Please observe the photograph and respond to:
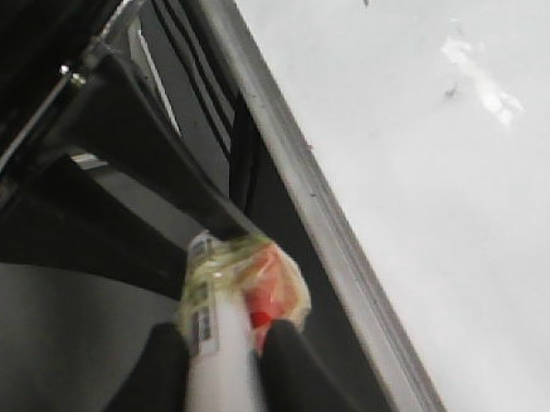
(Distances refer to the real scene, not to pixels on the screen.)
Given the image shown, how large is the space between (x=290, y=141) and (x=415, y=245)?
0.282 feet

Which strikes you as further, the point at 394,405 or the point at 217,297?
the point at 394,405

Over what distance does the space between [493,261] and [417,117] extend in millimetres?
69

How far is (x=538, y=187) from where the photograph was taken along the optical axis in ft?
0.770

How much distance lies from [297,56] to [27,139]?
0.189 metres

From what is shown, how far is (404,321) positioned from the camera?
0.842 ft

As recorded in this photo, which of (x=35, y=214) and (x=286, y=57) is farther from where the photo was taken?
(x=286, y=57)

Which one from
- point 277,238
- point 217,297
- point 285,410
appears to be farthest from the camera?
point 277,238

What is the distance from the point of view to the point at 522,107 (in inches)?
9.55

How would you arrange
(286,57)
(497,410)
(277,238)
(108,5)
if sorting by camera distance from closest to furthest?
(108,5) < (497,410) < (286,57) < (277,238)

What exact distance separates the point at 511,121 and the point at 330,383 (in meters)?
0.184

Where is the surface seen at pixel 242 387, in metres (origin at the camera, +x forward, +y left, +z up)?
(0.092, 0.005, -0.027)

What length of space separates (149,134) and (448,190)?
0.143 metres

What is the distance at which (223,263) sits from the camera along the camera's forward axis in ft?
0.478

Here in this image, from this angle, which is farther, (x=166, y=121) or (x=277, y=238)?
(x=277, y=238)

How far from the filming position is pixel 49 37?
141mm

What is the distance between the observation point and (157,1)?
26.17 inches

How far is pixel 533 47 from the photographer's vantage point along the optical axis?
244 millimetres

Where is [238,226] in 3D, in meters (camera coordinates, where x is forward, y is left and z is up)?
(0.161, 0.010, -0.005)

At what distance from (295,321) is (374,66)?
18.5 cm

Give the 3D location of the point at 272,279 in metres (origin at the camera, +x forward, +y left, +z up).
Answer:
(0.135, 0.001, -0.016)

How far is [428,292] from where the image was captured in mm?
254

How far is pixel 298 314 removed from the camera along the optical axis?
132mm
